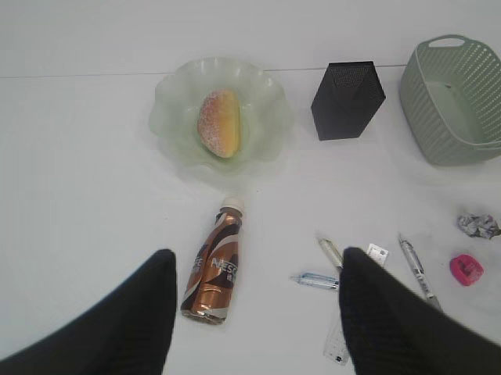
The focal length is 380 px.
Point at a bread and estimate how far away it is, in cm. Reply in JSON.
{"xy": [220, 130], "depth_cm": 56.8}
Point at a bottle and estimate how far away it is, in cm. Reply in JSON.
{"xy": [209, 288], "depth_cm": 46.2}
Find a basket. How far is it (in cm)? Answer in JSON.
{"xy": [451, 82], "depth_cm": 72.4}
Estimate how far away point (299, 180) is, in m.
0.609
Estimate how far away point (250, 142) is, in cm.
62.6
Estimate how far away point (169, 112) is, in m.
0.597
